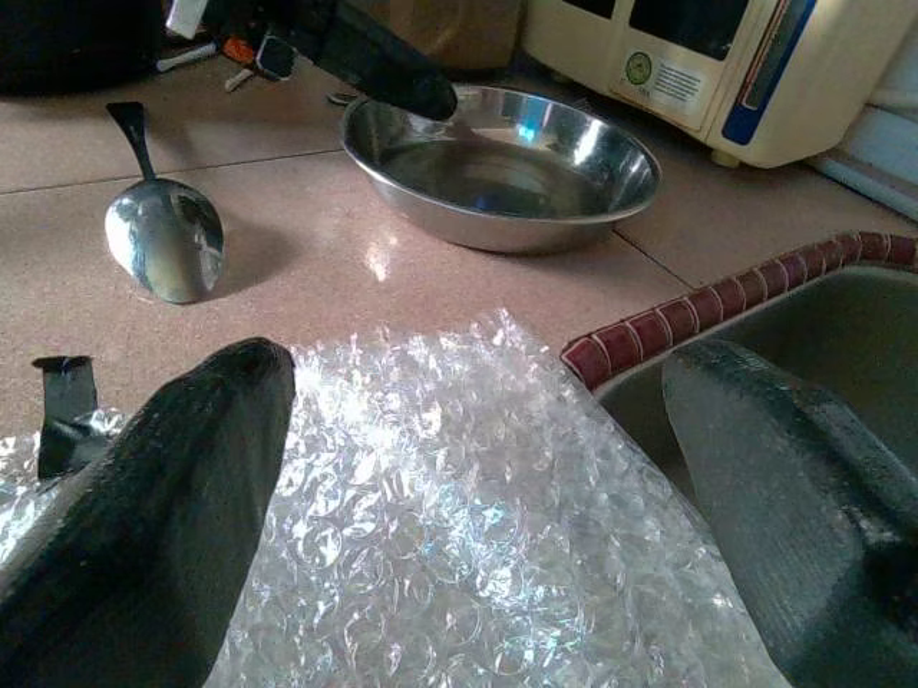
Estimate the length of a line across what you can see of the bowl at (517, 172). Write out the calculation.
Actual size ≈ 14.9 cm
Edges: (343, 143), (652, 195)
Size in the image = √((652 - 343)² + (195 - 143)²) = 313 px
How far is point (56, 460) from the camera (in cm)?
15.5
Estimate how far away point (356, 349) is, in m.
0.171
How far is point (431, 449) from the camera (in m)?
0.146
